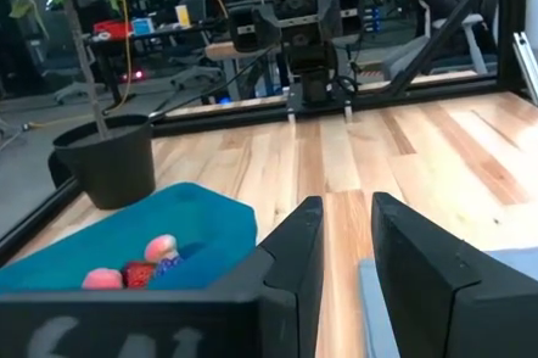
Distance between end-effector fingertips and the teal-blue rounded plastic container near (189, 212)? Reply in plain English.
=> Roughly 347mm.
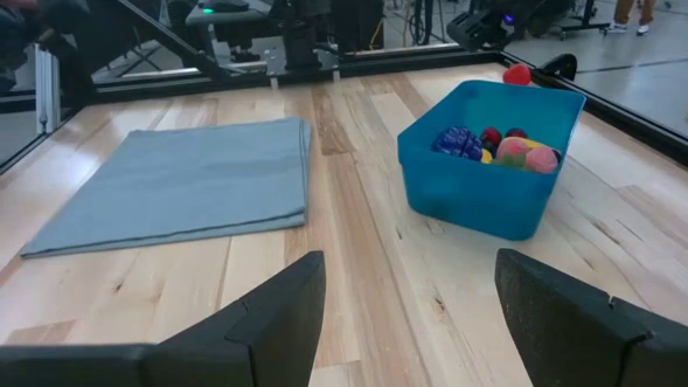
Distance between end-effector fingertips and the pink ball near (541, 160)? Reply in plain English.
=> Roughly 256mm.
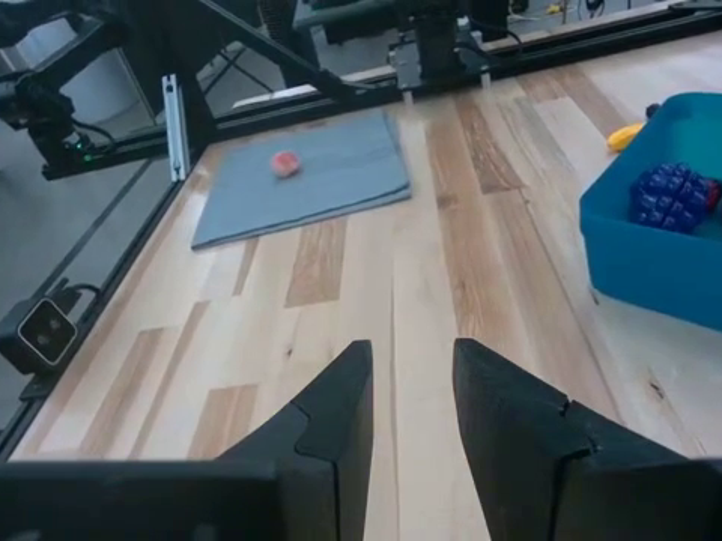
Distance between end-effector fingertips and the grey sheet near (354, 178)? Reply in plain English.
=> Roughly 442mm.
